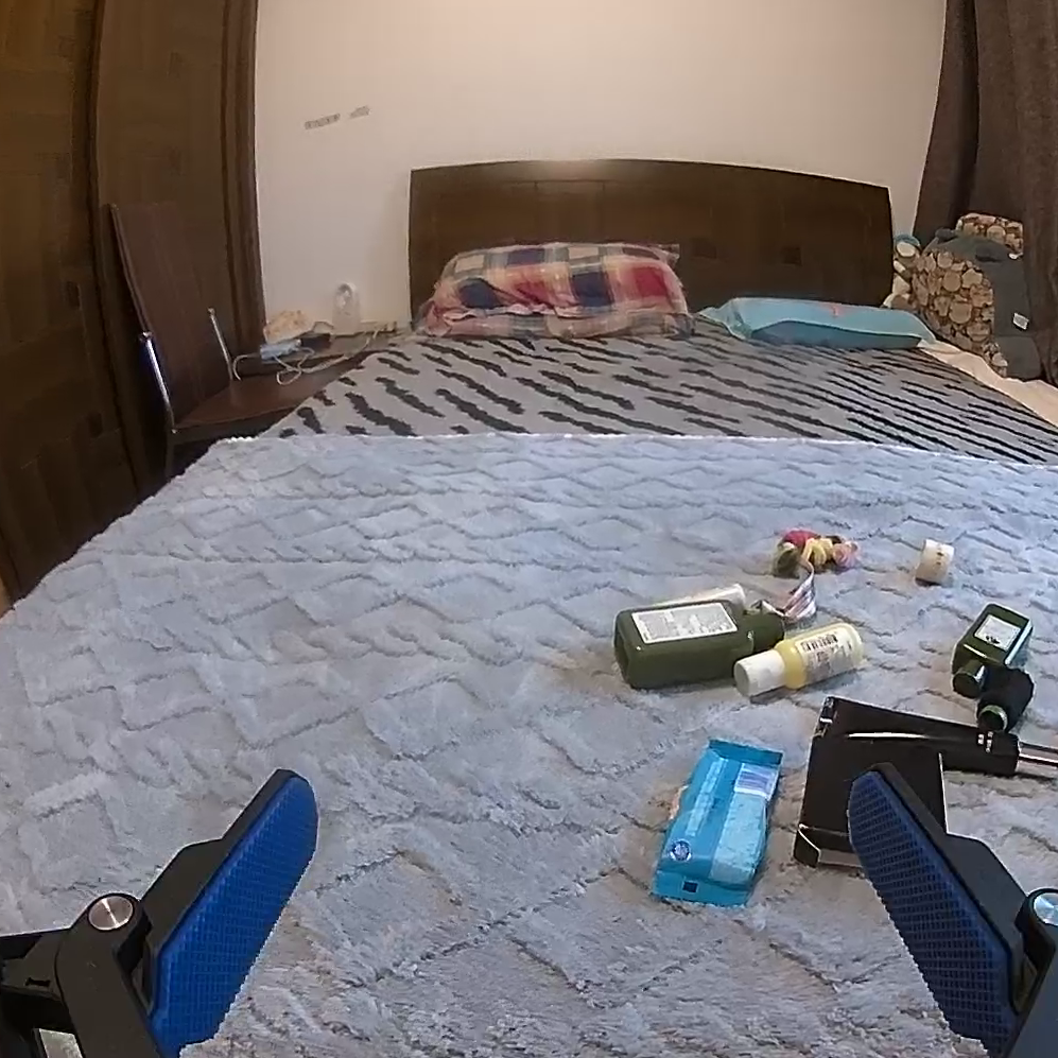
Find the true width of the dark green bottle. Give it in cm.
4.9
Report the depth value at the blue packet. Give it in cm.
26.6
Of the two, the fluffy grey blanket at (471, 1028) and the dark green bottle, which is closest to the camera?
fluffy grey blanket
